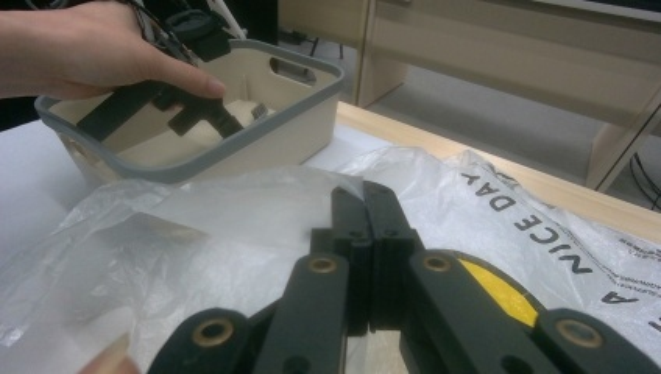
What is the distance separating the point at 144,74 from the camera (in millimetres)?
260

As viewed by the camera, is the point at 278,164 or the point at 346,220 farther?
the point at 278,164

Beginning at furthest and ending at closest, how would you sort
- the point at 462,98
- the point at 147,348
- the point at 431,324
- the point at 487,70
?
1. the point at 462,98
2. the point at 487,70
3. the point at 147,348
4. the point at 431,324

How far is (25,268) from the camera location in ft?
0.87

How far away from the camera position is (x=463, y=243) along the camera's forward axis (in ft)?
0.79

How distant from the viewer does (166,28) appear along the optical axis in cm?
29.3

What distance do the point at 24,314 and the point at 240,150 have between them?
195 millimetres

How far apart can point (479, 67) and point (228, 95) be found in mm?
1323

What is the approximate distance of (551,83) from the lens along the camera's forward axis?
1358 millimetres

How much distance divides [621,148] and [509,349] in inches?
68.60

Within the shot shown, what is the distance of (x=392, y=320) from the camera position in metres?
0.08

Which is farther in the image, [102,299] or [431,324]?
[102,299]

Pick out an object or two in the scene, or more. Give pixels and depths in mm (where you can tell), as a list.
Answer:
- clear plastic bag [234,217]
- bin [234,153]: 288 mm

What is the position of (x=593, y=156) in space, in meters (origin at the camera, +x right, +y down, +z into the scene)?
(1.333, -0.155, 1.703)

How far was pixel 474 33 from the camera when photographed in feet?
4.63

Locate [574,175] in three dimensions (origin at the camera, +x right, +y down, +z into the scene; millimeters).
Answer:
(1195, -58, 1645)

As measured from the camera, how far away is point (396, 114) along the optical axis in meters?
1.97

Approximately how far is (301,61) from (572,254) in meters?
0.35
